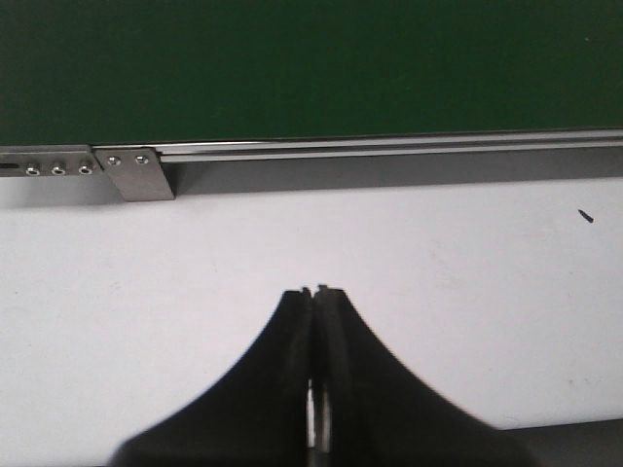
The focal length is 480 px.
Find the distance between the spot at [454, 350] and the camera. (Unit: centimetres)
31.3
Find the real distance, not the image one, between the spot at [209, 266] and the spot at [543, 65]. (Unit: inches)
9.6
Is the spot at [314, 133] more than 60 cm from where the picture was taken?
No
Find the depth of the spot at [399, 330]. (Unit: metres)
0.316
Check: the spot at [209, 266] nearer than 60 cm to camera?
Yes
